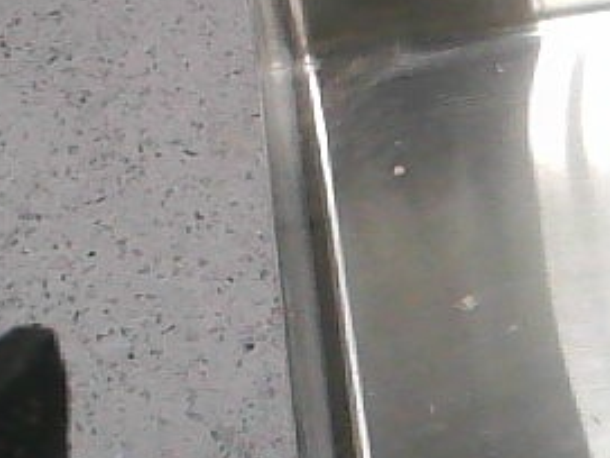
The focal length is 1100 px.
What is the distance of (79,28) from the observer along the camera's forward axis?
1.036 feet

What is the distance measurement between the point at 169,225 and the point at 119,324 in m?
0.028

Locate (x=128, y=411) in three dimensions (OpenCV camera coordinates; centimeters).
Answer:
(-4.2, 4.3, 27.4)

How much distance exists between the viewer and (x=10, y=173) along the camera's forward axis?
0.298 meters

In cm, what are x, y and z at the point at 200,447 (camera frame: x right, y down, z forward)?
(-2.5, 5.1, 27.1)

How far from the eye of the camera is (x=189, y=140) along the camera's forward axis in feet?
0.982

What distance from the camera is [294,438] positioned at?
0.271 meters

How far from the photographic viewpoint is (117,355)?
0.278 metres

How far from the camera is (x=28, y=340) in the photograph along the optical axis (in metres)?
0.110

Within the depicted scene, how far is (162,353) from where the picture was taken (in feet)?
0.913

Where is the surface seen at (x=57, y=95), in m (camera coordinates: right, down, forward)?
(-0.069, -0.037, 0.307)

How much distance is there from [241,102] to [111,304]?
65 millimetres

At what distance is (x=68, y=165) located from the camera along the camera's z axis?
29.8 centimetres

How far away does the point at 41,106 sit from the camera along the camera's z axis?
30.6 centimetres
